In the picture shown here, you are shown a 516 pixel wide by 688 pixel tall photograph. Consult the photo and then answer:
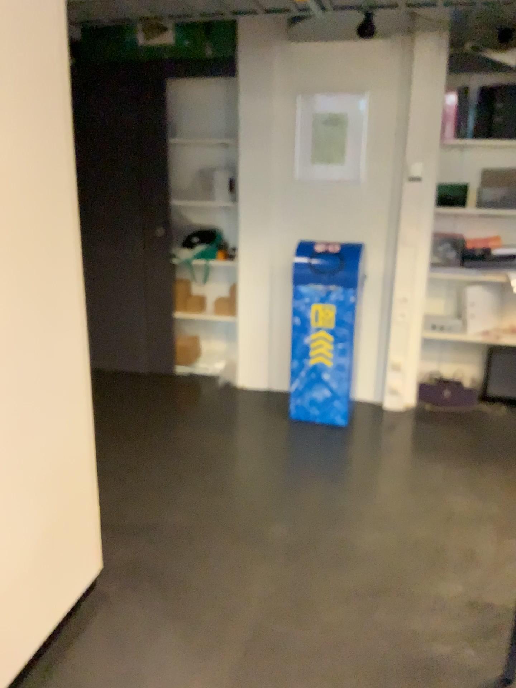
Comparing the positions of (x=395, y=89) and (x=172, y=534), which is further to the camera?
(x=395, y=89)

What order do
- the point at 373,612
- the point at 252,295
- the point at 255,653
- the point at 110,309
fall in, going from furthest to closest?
the point at 110,309 > the point at 252,295 > the point at 373,612 > the point at 255,653

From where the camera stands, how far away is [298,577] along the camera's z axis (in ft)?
7.15

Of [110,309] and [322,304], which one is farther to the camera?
[110,309]

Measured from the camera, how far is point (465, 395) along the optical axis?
3945 mm

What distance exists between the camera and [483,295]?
3.77 m

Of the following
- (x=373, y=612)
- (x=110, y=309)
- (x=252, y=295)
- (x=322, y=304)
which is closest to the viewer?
(x=373, y=612)

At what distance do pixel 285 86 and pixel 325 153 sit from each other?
46 cm

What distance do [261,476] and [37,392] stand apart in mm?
1502

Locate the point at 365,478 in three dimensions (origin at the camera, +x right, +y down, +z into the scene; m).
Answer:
(0.53, 0.68, 2.91)

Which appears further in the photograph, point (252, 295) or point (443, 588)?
point (252, 295)

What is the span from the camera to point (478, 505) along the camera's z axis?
267 centimetres

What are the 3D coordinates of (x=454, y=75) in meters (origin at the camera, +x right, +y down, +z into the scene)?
(1.12, -1.52, 3.34)

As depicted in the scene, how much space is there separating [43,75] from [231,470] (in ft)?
6.58

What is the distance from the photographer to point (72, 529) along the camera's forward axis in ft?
6.22

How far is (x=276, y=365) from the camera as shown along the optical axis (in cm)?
401

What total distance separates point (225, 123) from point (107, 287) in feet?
4.66

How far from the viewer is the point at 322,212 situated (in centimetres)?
367

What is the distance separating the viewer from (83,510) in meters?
1.95

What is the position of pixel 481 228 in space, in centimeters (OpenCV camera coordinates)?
(143, -73, 376)

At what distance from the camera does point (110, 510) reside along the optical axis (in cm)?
256

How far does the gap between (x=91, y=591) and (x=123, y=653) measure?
12.6 inches

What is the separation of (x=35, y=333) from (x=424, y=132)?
8.86 ft
